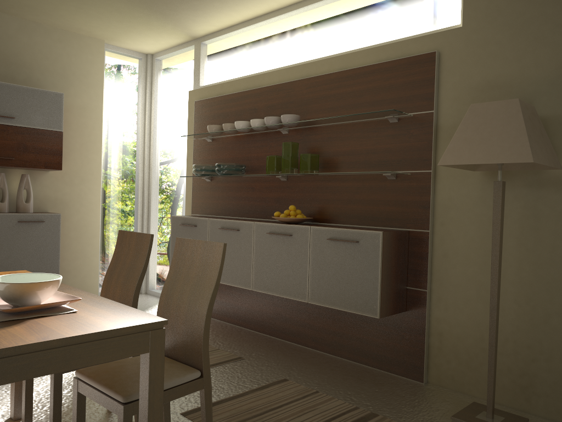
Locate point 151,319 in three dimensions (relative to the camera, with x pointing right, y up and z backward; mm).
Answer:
(-443, -372, -1670)

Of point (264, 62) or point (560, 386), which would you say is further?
point (264, 62)

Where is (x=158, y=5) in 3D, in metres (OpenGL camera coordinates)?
(-1.14, 1.91, -4.52)

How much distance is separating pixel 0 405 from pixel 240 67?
356 centimetres

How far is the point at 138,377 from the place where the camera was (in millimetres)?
1954

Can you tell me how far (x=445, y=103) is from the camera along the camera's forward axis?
3270 millimetres

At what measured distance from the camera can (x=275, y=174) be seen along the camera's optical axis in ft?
13.0

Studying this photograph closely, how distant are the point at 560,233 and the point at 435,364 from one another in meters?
1.18

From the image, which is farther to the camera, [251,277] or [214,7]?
[214,7]

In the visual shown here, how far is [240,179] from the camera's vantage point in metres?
4.68

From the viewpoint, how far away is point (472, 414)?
2.77m

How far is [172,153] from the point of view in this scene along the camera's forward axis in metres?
5.79

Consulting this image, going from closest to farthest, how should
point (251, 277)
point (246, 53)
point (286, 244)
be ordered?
point (286, 244) < point (251, 277) < point (246, 53)

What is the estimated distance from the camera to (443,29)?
3.39 m

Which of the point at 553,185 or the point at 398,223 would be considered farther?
the point at 398,223

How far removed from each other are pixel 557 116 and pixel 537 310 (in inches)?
44.5

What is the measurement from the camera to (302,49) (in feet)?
14.2

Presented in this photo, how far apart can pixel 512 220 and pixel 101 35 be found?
15.3ft

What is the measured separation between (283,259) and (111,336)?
2.31 m

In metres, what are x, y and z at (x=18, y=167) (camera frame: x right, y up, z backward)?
(-2.52, 0.42, -4.68)

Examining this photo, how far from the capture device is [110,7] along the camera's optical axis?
15.2 ft

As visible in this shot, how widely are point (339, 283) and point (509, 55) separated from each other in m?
1.81

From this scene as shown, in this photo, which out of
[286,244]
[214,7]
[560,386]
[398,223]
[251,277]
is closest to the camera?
[560,386]
